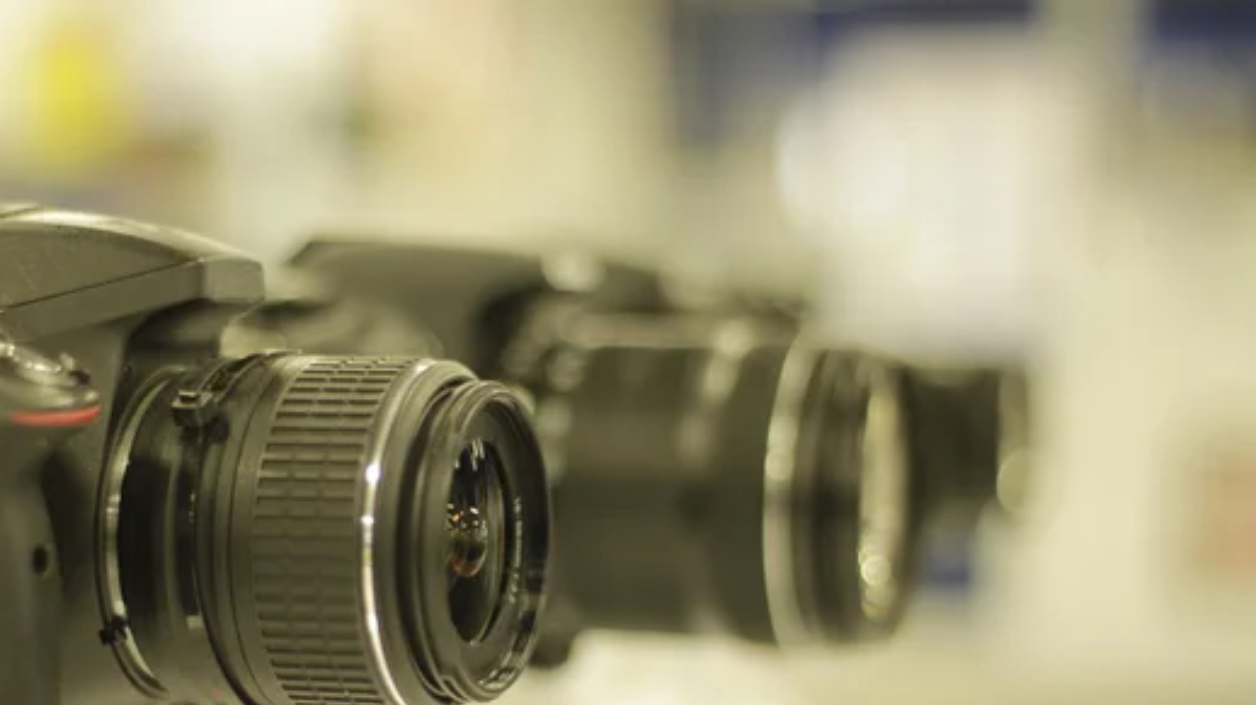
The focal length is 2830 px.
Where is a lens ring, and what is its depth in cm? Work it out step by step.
Pixel: (784, 493)
Edges: (779, 643), (794, 340)
Size in the image = √((794 - 779)² + (643 - 340)²) = 303 px
True size ≈ 7.6 cm
Distance = focal length · true size / size in the image = 2830 · 7.6 / 303 = 71.0 cm
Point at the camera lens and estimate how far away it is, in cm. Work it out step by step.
Pixel: (326, 539)
Edges: (103, 539), (544, 539)
Size in the image = 544 - 103 = 441 px
True size ≈ 8.3 cm
Distance = focal length · true size / size in the image = 2830 · 8.3 / 441 = 53.3 cm
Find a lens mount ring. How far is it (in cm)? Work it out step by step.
Pixel: (110, 541)
Edges: (129, 679), (156, 374)
Size in the image = √((156 - 129)² + (679 - 374)²) = 306 px
True size ≈ 5.8 cm
Distance = focal length · true size / size in the image = 2830 · 5.8 / 306 = 53.6 cm
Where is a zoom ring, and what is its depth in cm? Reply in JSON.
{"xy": [321, 536], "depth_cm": 51.9}
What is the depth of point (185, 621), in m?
0.533
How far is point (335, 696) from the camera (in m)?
0.530
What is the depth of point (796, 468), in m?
0.702
